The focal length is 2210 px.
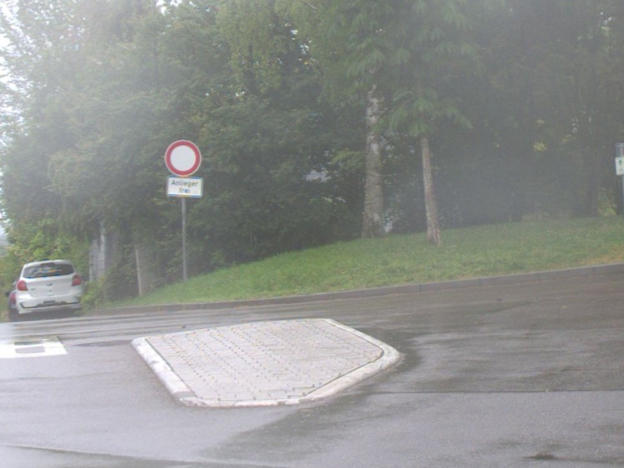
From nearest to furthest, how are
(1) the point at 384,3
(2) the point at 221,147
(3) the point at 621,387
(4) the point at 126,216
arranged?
1. (3) the point at 621,387
2. (1) the point at 384,3
3. (2) the point at 221,147
4. (4) the point at 126,216

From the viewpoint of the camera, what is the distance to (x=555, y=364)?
50.9 feet

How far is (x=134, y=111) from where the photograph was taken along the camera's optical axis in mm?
39904

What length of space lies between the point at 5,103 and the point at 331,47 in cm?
2869

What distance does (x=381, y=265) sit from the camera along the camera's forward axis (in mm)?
30679

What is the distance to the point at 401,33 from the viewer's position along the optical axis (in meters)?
37.1

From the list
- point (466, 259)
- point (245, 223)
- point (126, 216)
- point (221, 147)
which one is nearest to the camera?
point (466, 259)

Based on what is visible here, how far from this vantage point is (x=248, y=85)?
39720 mm

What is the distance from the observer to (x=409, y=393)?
14281mm

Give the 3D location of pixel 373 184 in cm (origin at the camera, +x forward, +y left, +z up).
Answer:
(4088, -114, 91)

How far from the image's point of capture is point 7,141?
63.5 meters

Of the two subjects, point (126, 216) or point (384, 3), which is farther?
point (126, 216)

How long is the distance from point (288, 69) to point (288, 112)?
2.81m

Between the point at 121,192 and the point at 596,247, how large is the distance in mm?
13097

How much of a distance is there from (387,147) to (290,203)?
3.87m

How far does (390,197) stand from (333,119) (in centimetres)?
470

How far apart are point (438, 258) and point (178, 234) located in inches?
447

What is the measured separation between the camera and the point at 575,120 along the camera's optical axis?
42.9m

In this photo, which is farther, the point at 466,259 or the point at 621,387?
the point at 466,259

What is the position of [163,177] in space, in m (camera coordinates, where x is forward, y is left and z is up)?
(39.77, 2.67, 1.01)

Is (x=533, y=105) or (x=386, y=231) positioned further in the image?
(x=533, y=105)

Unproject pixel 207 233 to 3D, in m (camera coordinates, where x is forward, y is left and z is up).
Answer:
(39.43, 1.88, 0.01)

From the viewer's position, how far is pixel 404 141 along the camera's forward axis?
39.3m
